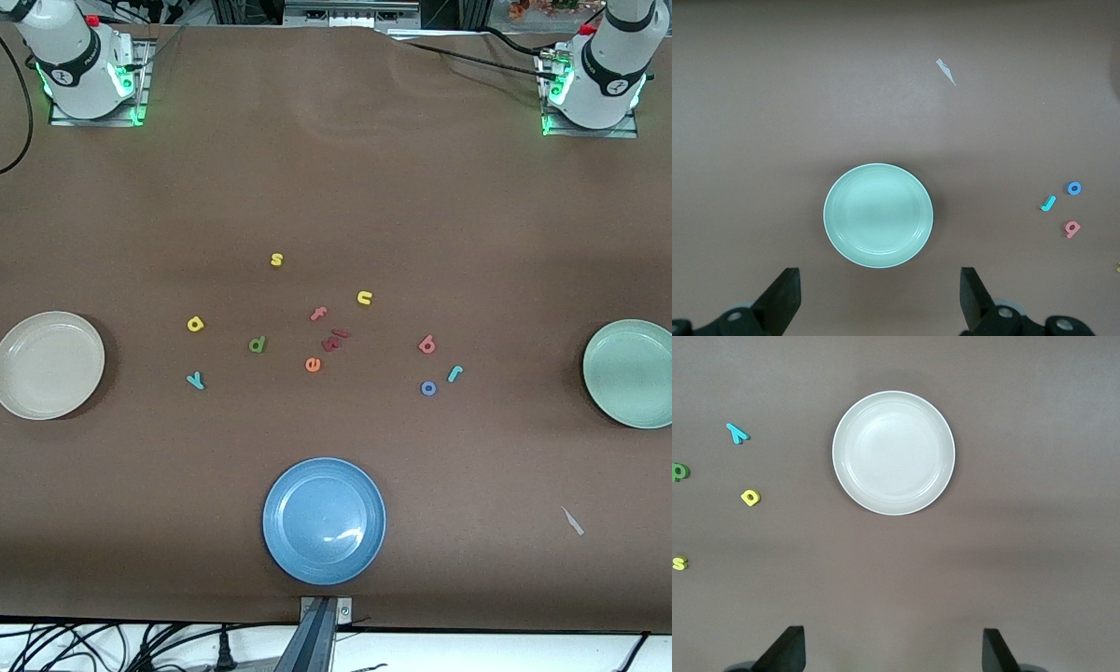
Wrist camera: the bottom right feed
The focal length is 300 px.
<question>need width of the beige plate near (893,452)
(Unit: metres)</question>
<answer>Roughly 0.201 m</answer>
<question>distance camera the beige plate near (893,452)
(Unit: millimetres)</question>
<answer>Roughly 509 mm</answer>
